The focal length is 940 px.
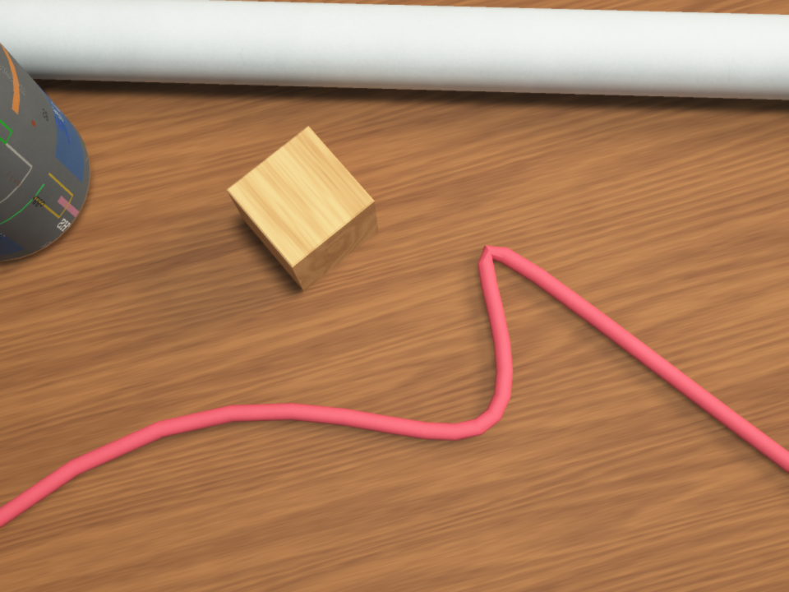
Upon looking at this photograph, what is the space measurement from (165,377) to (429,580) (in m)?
0.10

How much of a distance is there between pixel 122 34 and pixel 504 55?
113 millimetres

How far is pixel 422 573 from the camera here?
0.27 metres

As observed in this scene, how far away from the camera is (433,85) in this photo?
0.29 meters

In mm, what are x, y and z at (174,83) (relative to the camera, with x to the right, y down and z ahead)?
(-71, -68, 303)

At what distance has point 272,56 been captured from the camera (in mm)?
280

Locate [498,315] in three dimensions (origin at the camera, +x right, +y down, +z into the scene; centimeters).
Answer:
(3.1, 0.6, 27.9)

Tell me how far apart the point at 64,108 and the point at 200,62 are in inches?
2.07

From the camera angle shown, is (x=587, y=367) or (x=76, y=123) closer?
(x=587, y=367)

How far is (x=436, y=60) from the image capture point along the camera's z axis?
0.914 ft

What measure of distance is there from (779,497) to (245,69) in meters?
0.20

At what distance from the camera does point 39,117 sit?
0.827 ft

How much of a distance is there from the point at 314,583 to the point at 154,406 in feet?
0.23

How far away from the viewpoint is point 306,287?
284 millimetres

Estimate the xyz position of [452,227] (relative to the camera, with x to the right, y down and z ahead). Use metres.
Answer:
(0.018, -0.021, 0.290)

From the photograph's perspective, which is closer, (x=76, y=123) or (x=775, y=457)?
(x=775, y=457)

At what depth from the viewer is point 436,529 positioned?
10.64 inches

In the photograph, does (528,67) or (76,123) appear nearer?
(528,67)

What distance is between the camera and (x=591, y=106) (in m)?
0.30

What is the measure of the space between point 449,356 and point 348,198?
57 millimetres

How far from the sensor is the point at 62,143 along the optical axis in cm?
26.8
